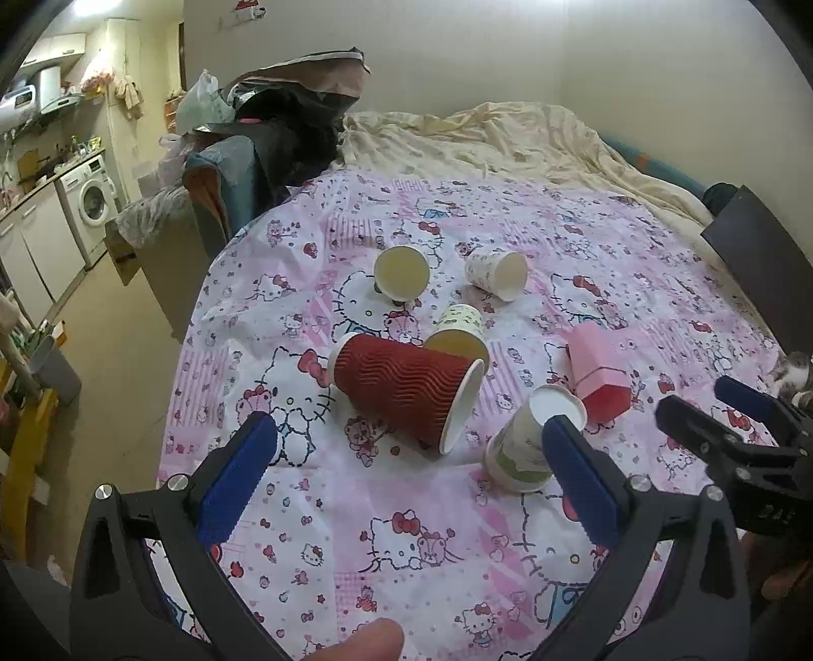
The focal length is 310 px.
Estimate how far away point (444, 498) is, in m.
0.237
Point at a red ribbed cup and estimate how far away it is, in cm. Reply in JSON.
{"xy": [410, 386], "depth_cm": 24.3}
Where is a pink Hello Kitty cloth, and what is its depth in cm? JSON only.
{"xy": [356, 529], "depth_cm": 20.8}
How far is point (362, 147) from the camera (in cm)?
101.5
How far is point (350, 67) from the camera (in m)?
0.808
